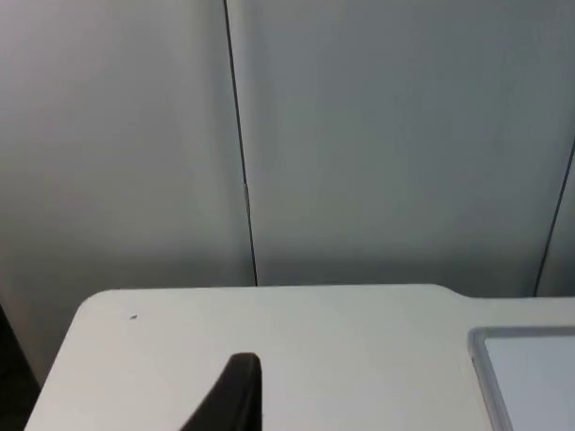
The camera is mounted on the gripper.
what depth is point (382, 254) at
Round it. Write numbers in words. Answer: eighty-one centimetres
please estimate depth for point (78, 130)
Round it. Write numbers in words. Answer: seventy-four centimetres
From this vantage point, how far off is point (363, 274)? Round it. Write numbers in words. Answer: eighty-four centimetres
I'm checking: point (198, 98) further than 100 centimetres from the camera? (yes/no) Answer: no
Any idea how far point (363, 274) is from point (492, 304)? Round it. Write numbers in words. Answer: eighteen centimetres
Point (441, 300) and point (194, 48): distance? Round it. Write numbers in words. Answer: forty-four centimetres
